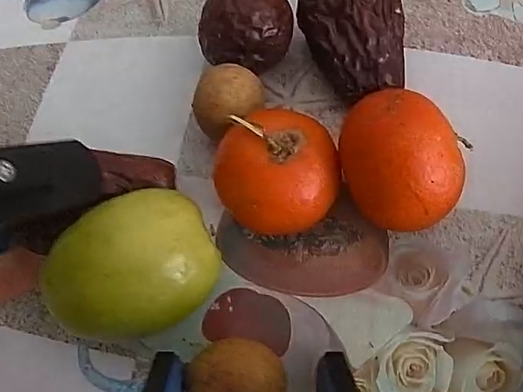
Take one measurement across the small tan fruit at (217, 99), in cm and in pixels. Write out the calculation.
Physical size ≈ 2.2 cm
Edges: (195, 117), (253, 73)
Size in the image = √((253 − 195)² + (117 − 73)²) = 73 px
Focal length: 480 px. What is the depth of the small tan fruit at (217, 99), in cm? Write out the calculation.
Depth = focal length × physical size / size in the image = 480 × 2.2 / 73 = 14.5 cm
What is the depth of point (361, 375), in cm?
12.9
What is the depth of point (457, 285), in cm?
13.3
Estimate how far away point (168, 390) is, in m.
0.106
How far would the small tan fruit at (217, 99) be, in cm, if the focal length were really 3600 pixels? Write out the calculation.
Depth = focal length × physical size / size in the image = 3600 × 2.2 / 73 = 108.5 cm
